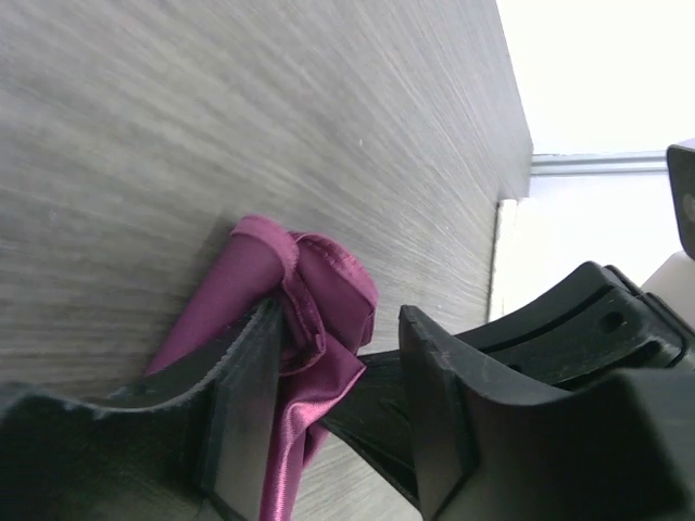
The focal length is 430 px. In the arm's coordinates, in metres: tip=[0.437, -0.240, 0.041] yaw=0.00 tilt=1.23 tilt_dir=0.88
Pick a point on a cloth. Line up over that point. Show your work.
Cloth: at (327, 292)
Spot straight below the gripper: (339, 315)
Error right in the picture ≈ -0.005 m
Error up in the picture ≈ 0.008 m
Picture right, in the arm's axes = (cos(yaw), sin(yaw)) = (cos(0.00), sin(0.00)) = (1.000, 0.000)
Picture up, in the arm's axes = (-sin(yaw), cos(yaw)) = (0.000, 1.000)
Move = error right × picture right + error up × picture up = -0.005 × (1.000, 0.000) + 0.008 × (0.000, 1.000) = (-0.005, 0.008) m
Goal = tip + move = (0.437, -0.240) + (-0.005, 0.008) = (0.432, -0.232) m
Distance to move = √((-0.005)² + 0.008²) = 0.009 m
Lined up already (within 0.02 m)? 0.009 < 0.02, so yes
